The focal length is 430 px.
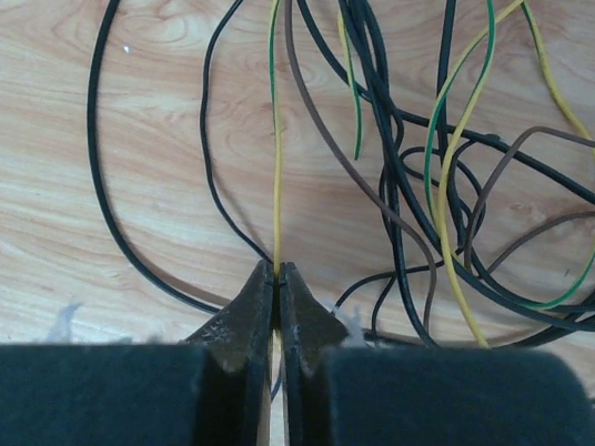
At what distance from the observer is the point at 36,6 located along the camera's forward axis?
0.142 m

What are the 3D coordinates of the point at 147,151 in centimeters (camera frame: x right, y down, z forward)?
(-5.3, -2.5, 14.9)

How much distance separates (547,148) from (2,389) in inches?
6.30

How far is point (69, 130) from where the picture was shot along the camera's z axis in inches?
5.86

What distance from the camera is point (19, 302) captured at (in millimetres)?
160

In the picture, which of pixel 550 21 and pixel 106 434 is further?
pixel 550 21

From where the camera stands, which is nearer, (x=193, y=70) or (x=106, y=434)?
(x=106, y=434)

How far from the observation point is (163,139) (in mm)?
148

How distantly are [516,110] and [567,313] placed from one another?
0.073m

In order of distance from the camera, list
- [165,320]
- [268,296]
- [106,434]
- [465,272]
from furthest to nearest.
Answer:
[165,320], [465,272], [268,296], [106,434]

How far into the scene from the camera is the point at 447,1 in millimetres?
138

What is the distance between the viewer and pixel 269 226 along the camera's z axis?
0.153 m

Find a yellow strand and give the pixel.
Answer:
(278, 151)

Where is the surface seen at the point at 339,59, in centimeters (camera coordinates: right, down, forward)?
(1.4, -5.4, 14.3)

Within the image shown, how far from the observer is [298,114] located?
0.146 metres

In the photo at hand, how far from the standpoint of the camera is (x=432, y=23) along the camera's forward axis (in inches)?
5.52

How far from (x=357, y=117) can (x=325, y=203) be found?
0.031 m
